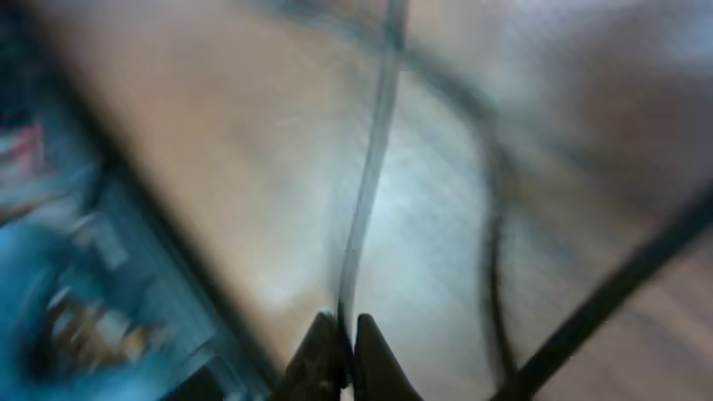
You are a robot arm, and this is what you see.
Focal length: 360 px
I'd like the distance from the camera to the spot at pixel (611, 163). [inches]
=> 4.3 in
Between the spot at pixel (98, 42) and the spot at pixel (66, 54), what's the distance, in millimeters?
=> 40 mm
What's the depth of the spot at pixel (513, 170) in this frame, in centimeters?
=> 12.6 cm
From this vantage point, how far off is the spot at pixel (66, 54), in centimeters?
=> 27.7 cm
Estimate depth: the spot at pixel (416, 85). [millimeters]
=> 140 mm
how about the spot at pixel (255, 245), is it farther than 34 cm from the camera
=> No
